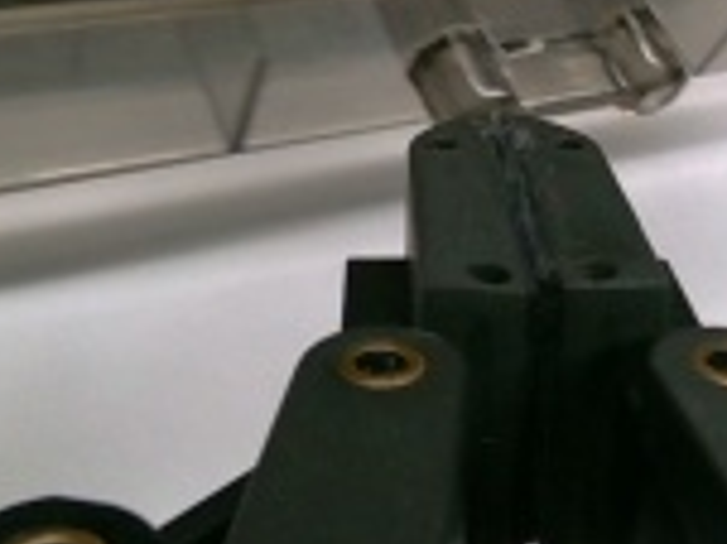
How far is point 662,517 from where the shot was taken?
7.8 cm

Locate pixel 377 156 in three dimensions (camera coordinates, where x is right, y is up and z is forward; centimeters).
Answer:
(0.3, 2.4, 21.6)

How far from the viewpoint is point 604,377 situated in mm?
84

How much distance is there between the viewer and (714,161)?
24.1 cm

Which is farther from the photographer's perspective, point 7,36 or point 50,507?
point 7,36

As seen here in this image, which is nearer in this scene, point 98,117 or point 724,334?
point 724,334

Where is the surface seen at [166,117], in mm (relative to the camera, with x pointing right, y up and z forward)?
(-21, 17, 113)

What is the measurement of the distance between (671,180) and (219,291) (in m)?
0.108

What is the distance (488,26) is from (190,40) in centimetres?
2.9

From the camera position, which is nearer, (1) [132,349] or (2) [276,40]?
(2) [276,40]

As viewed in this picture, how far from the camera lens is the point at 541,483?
3.41 inches

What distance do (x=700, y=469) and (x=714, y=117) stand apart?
199mm

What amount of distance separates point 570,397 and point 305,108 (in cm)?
3.9

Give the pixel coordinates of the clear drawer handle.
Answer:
[536, 64]

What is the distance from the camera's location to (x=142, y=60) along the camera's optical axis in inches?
4.04

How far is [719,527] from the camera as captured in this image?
0.065 m

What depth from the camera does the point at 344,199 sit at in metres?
0.208

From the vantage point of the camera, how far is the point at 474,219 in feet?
0.307
